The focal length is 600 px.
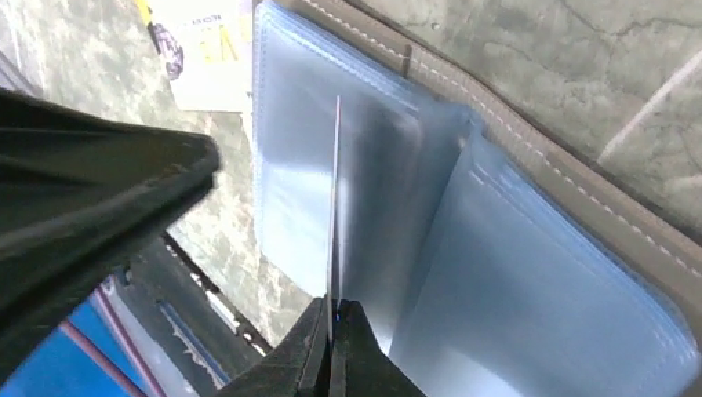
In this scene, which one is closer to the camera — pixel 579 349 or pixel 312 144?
pixel 579 349

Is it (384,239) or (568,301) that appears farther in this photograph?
(384,239)

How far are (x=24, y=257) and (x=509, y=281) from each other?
10.2 centimetres

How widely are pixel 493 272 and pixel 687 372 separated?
0.139ft

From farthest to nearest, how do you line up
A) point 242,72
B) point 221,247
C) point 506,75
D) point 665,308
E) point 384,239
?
point 221,247 → point 242,72 → point 384,239 → point 506,75 → point 665,308

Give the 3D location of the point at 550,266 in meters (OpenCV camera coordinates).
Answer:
(0.041, 0.014, 0.120)

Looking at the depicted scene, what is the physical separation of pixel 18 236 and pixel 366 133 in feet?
0.25

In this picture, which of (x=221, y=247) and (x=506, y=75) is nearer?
(x=506, y=75)

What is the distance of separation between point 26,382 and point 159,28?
16.76 inches

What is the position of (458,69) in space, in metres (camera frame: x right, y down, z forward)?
(0.024, -0.029, 0.135)

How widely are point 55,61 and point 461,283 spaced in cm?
34.6

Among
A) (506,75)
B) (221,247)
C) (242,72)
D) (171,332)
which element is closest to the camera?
(506,75)

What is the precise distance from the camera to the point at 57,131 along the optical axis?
15.6 cm

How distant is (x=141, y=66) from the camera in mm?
282

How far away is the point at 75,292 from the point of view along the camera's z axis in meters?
0.15

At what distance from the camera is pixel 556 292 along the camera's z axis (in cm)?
12.1

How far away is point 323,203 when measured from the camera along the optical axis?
0.16 m

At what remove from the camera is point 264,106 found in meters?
0.17

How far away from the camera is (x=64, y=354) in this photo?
55.2cm

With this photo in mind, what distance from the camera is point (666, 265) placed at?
4.25 inches

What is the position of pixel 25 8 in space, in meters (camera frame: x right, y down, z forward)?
(-0.213, -0.124, 0.401)

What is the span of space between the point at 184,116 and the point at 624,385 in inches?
8.18

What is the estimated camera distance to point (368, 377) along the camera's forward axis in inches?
3.57
